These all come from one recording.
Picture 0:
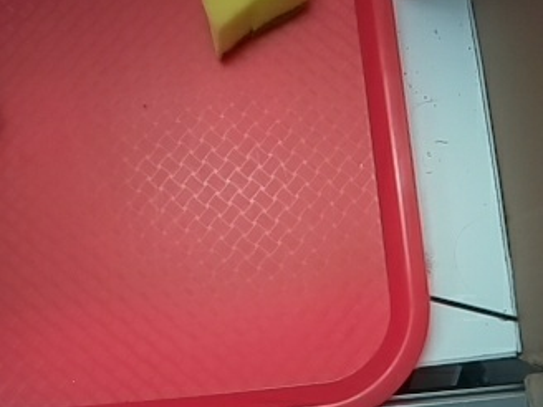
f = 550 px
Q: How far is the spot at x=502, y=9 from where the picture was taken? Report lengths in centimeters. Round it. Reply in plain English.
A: About 26 centimeters from the camera.
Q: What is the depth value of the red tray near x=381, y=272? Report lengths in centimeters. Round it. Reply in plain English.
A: Maybe 28 centimeters.
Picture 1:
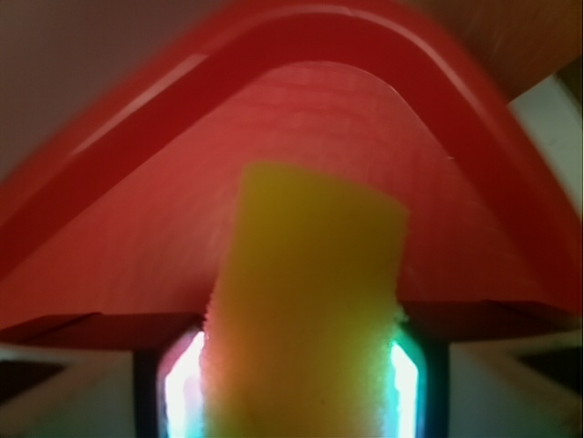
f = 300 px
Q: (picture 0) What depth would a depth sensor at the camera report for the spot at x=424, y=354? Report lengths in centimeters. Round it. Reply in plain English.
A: Around 27 centimeters.
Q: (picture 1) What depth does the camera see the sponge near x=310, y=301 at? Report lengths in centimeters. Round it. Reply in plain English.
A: The camera is 10 centimeters from the sponge near x=310, y=301.
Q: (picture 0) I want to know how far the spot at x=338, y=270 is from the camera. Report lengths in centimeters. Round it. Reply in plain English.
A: Close to 28 centimeters.
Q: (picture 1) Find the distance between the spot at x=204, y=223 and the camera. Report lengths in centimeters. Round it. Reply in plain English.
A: 11 centimeters, roughly.
